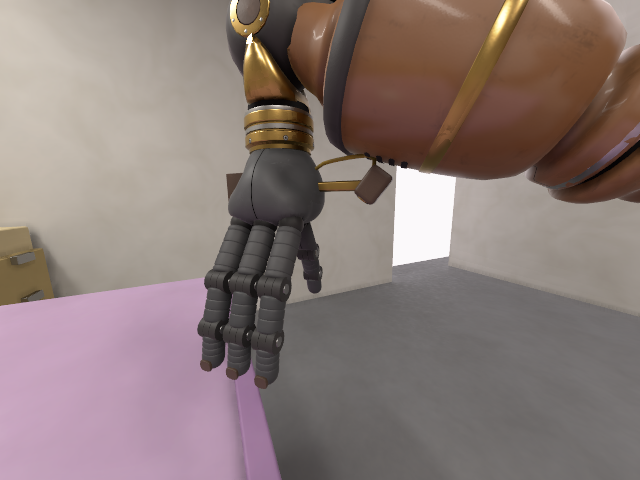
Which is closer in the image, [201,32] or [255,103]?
[255,103]

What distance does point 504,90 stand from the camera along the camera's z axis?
0.344 ft

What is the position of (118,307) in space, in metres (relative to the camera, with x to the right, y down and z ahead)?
(-0.527, 0.177, 0.587)

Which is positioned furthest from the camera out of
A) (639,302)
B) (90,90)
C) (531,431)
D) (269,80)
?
(639,302)

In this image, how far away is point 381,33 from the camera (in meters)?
0.11

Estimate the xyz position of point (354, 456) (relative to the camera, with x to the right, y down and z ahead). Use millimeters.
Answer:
(149, 933, 967)

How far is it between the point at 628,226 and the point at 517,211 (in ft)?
2.82

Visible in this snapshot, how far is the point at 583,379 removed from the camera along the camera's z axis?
135.7cm

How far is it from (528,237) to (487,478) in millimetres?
2803

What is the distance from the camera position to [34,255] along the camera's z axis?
1.40m

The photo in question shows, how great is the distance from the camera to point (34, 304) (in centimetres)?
61.2

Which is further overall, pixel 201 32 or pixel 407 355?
pixel 201 32

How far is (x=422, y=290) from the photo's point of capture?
271.4cm

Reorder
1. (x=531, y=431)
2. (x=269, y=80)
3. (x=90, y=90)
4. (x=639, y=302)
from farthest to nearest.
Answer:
(x=639, y=302) > (x=90, y=90) > (x=531, y=431) > (x=269, y=80)

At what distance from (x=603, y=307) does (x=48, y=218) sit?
480.6cm

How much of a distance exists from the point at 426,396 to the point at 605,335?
1.76 metres

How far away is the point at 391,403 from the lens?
1.22 m

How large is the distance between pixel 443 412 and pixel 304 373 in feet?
2.59

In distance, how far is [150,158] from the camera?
5.671 ft

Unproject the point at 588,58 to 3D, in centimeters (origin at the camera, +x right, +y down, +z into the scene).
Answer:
(11.6, -7.8, 9.7)

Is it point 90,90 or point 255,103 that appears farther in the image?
point 90,90

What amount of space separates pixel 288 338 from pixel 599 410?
5.961 feet

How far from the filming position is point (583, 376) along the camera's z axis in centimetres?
138.0
